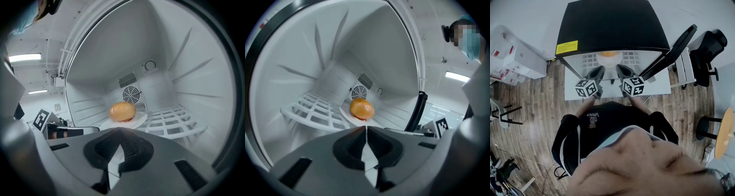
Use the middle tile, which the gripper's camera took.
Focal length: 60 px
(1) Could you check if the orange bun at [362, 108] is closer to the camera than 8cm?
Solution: Nope.
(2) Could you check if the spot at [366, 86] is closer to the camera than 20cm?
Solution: Nope.
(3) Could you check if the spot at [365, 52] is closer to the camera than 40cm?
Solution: Yep.
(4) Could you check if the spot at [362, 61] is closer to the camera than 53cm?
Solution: Yep.
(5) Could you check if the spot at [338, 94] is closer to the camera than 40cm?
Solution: Yep.
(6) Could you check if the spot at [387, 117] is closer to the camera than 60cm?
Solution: Yep.
